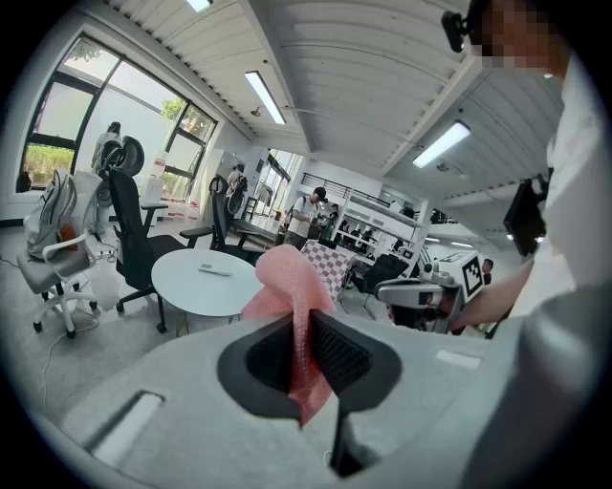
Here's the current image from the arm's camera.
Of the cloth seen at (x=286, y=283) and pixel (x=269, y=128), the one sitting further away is pixel (x=269, y=128).
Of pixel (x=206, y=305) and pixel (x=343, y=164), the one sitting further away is pixel (x=343, y=164).
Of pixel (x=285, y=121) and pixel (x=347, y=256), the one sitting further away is pixel (x=285, y=121).
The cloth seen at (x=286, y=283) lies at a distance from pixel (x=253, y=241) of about eleven feet.
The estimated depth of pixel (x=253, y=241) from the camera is eleven feet.
